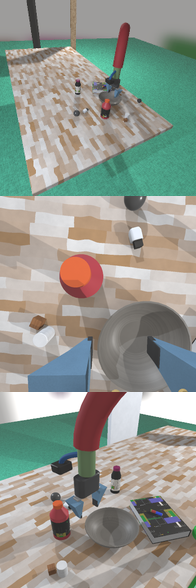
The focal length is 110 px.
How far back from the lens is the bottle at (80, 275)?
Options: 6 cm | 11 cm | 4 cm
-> 11 cm
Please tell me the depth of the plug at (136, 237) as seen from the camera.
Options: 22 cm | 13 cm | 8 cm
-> 22 cm
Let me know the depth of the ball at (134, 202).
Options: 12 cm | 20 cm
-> 20 cm
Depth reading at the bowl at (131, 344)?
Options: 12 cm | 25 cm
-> 25 cm
